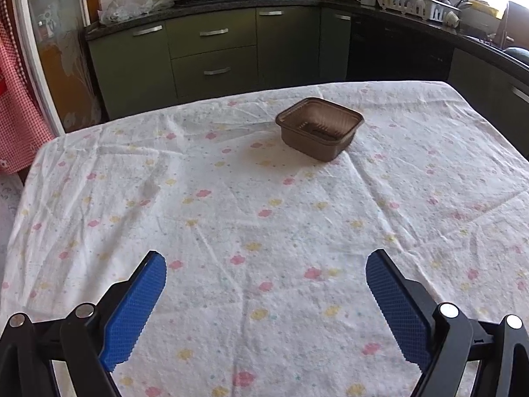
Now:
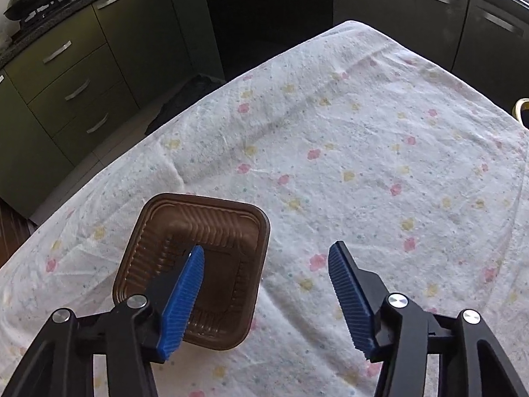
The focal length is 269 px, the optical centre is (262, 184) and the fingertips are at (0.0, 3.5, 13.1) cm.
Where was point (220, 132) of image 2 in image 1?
[350, 94]
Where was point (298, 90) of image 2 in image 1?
[395, 97]
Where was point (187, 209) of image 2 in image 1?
[324, 109]
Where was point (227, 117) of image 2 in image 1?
[355, 90]
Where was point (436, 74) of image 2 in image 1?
[484, 125]
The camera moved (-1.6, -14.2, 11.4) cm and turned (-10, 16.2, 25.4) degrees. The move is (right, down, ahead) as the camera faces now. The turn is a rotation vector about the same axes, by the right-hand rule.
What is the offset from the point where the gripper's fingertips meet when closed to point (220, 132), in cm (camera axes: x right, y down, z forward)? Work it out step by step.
Same point in image 1: (350, 94)
Lens distortion: too large to triangulate
Depth by eye ≈ 17.6 cm
Right of the camera = (x - centre x) * depth / focal length = (220 - 262) * 17.6 / 269 = -2.7 cm
Down from the camera = (y - centre y) * depth / focal length = (132 - 184) * 17.6 / 269 = -3.4 cm
From the fingertips = (right, down, depth) - fingertips = (-2.7, -3.4, 17.6) - (0.0, 3.5, 13.1) = (-2.7, -6.9, 4.5) cm
Between the fingers? no
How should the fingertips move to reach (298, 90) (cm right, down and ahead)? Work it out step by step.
Same point in image 1: (395, 97)
Lens distortion: too large to triangulate
Depth by eye ≈ 20.2 cm
Right of the camera ≈ 2.9 cm
Down from the camera ≈ -7.5 cm
From the fingertips = (right, down, depth) - fingertips = (2.9, -7.5, 20.2) - (0.0, 3.5, 13.1) = (2.9, -11.0, 7.1) cm
Between the fingers? no
